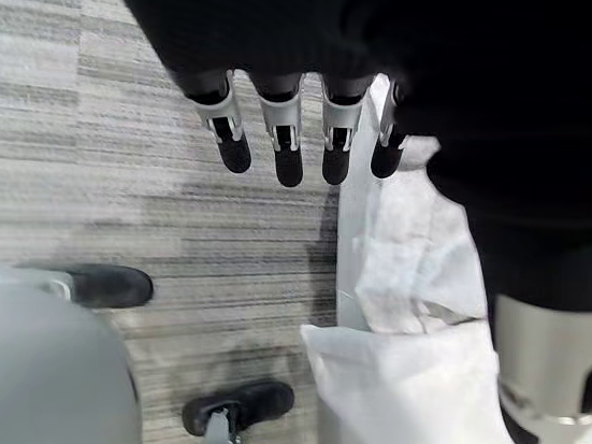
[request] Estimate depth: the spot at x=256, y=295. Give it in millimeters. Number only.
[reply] 564
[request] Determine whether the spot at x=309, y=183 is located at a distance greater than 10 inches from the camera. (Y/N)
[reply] Y
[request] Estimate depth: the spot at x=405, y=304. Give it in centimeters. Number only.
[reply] 22.2
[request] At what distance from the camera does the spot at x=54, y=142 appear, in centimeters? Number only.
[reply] 50.7
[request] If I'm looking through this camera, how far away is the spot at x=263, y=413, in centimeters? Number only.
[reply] 52.9
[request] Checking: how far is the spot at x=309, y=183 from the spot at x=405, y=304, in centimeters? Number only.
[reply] 41.0
